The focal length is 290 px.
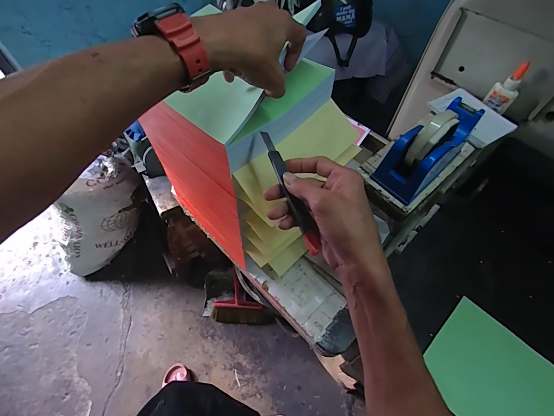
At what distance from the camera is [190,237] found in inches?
49.13

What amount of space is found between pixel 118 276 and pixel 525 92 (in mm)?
1829

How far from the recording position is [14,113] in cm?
16.3

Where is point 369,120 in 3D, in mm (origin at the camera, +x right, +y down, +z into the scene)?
(397, -374, 1256)

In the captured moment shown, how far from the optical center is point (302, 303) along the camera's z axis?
0.639m

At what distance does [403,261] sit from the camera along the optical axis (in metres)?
0.700

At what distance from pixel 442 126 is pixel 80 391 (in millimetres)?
1720

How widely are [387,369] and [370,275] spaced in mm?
101

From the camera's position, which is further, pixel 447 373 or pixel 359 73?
pixel 359 73

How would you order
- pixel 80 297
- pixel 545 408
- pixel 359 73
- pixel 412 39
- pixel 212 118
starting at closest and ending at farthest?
1. pixel 212 118
2. pixel 545 408
3. pixel 359 73
4. pixel 412 39
5. pixel 80 297

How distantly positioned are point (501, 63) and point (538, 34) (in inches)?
2.59

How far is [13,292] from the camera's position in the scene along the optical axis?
5.126ft

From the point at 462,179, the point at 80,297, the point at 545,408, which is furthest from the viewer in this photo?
the point at 80,297

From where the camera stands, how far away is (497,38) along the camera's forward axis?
52.0cm

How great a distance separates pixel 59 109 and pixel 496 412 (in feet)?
2.671

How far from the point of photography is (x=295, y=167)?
0.338 meters

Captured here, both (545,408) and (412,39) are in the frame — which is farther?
(412,39)

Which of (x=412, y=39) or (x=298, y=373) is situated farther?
(x=298, y=373)

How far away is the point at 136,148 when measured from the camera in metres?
0.962

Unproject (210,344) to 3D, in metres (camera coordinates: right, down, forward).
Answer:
(-0.319, 0.655, 1.411)

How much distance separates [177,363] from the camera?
1351mm

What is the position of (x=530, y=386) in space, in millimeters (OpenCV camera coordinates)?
(482, 339, 558)

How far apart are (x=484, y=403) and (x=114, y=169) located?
4.480ft
